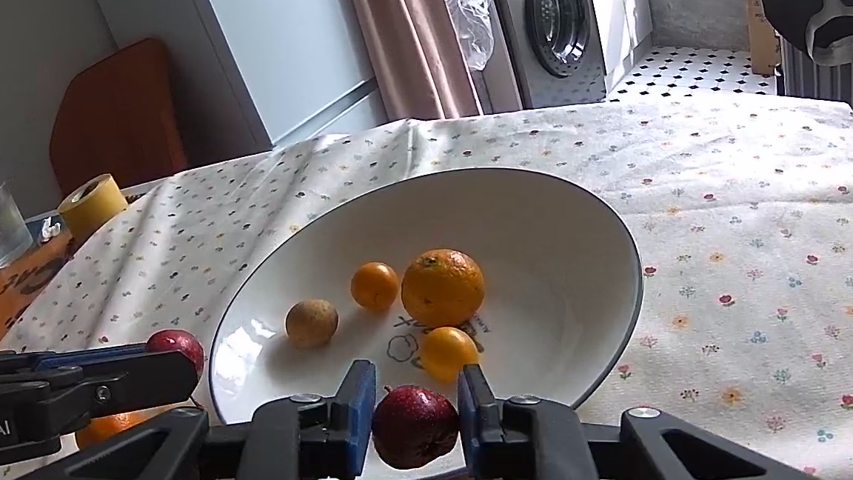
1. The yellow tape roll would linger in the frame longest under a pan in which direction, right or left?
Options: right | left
left
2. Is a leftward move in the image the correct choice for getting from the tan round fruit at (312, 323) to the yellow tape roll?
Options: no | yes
yes
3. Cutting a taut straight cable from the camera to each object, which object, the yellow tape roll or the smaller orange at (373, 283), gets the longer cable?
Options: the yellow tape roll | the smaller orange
the yellow tape roll
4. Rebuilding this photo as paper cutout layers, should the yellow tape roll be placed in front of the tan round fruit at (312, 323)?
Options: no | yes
no
